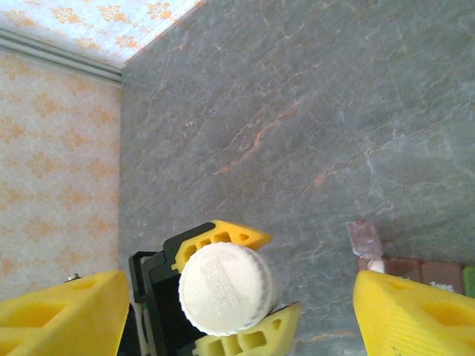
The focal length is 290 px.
Prompt: how wide would u say the white ribbed cap is
Response: About 4.4cm across.

